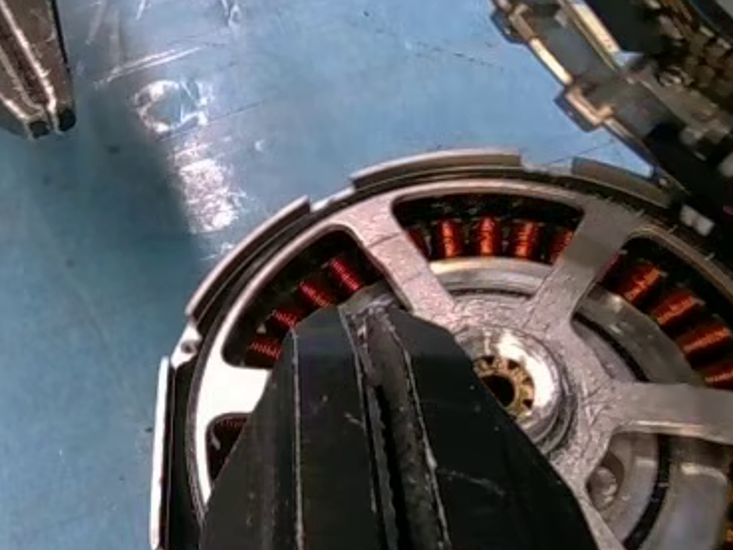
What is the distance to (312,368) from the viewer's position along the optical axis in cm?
8.1

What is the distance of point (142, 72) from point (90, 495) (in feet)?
0.371

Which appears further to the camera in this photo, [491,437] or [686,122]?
[686,122]

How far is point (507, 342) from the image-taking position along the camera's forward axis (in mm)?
108

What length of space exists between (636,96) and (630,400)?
0.136 feet

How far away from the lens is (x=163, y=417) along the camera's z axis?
10.9 centimetres

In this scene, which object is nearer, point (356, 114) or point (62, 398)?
point (62, 398)

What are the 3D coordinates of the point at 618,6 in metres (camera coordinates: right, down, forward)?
(0.033, -0.035, 0.106)

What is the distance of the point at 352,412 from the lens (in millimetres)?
74

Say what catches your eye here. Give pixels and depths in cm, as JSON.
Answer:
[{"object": "hub", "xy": [515, 378], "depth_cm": 10.6}]

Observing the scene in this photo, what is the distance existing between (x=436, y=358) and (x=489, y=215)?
4.2 centimetres

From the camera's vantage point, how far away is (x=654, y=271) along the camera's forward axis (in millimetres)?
116

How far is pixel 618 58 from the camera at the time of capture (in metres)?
0.111

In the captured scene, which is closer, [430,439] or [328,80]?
[430,439]

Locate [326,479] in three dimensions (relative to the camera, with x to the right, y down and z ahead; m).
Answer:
(-0.003, 0.017, 0.065)

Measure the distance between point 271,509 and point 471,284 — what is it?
0.198 feet

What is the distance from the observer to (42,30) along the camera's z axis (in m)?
0.110

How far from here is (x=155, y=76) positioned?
0.651ft
